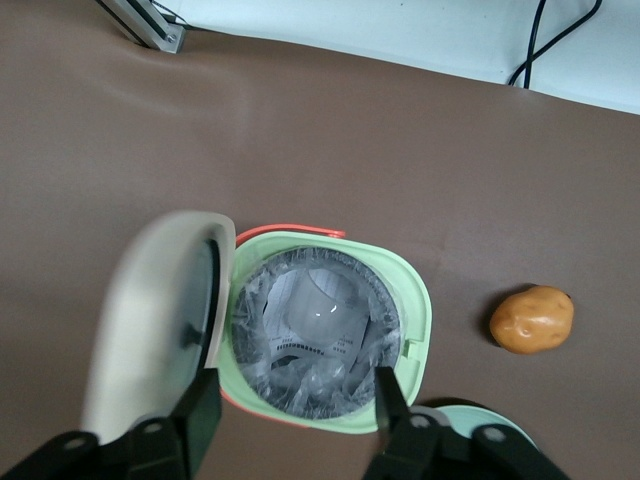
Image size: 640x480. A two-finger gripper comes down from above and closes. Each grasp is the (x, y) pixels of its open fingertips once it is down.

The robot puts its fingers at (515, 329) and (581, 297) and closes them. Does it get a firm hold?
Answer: No

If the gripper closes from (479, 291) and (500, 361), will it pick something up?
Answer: No

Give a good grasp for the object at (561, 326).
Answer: [[513, 284], [543, 355]]

